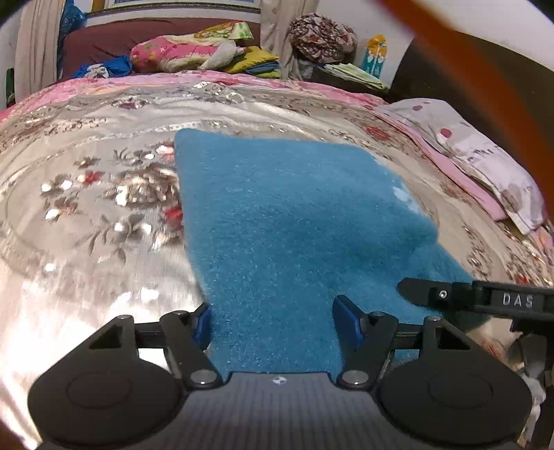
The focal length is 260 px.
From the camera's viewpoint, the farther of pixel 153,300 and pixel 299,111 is pixel 299,111.
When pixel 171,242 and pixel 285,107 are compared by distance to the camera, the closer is pixel 171,242.
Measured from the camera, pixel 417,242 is 184 mm away.
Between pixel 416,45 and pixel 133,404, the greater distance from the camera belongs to pixel 416,45.
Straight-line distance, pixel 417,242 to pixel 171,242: 210 mm.
